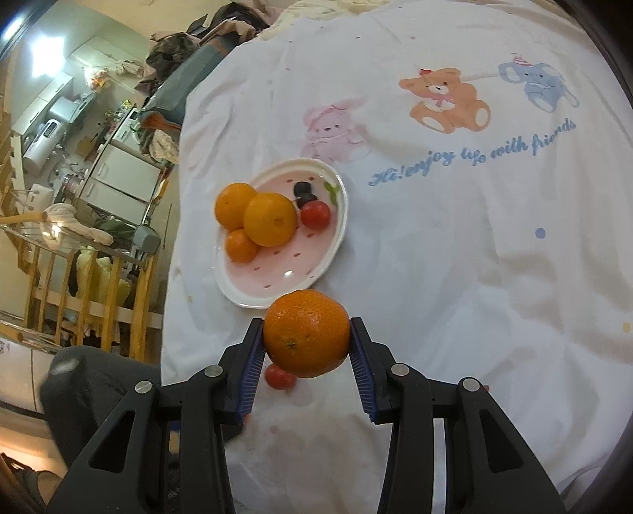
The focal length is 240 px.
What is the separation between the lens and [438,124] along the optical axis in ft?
0.699

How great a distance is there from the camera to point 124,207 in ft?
6.197

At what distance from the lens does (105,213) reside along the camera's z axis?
1.707 metres

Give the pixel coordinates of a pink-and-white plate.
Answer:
[277,277]

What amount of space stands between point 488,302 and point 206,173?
0.477 m

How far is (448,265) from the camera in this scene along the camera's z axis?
179mm

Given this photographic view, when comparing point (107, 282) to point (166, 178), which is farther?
point (166, 178)

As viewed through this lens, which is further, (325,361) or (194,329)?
(194,329)

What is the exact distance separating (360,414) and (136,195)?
8.940 ft

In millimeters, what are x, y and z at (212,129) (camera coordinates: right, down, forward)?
(-211, -299, 455)

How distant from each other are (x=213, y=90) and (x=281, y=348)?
636 millimetres

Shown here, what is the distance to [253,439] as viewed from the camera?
209 millimetres

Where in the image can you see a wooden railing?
(84,298)

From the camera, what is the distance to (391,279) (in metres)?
0.206

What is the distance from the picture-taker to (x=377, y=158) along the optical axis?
0.250 m

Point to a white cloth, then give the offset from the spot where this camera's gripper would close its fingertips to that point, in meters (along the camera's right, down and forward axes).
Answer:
(455, 245), offset (0.125, -0.051, 0.050)

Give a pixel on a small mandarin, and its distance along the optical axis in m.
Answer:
(240,246), 0.286 m

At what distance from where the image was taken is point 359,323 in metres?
0.110

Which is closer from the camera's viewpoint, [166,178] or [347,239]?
[347,239]

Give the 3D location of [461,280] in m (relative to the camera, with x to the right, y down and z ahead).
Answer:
(0.126, 0.014, 0.170)

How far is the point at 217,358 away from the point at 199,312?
7.6cm

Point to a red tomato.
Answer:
(315,214)
